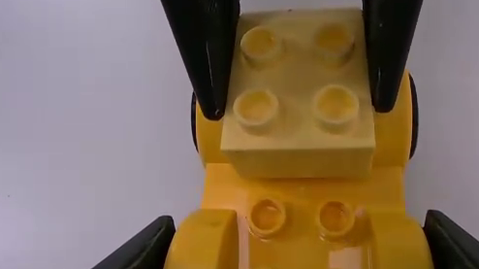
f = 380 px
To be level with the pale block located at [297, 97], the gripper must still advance 0.4 in.
